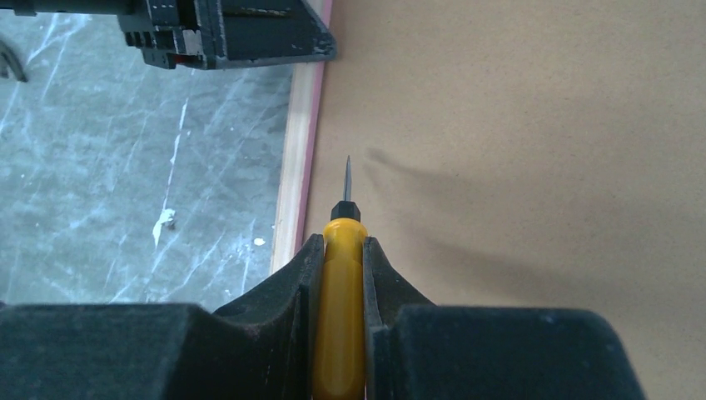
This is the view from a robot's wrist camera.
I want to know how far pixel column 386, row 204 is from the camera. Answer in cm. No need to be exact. 22 centimetres
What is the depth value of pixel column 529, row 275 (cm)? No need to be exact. 21 centimetres
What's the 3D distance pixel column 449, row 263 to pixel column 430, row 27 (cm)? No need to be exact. 14 centimetres
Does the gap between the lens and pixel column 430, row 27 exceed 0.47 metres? No
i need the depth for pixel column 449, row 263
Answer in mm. 217 millimetres
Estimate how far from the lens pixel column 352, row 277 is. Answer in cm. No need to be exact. 10 centimetres
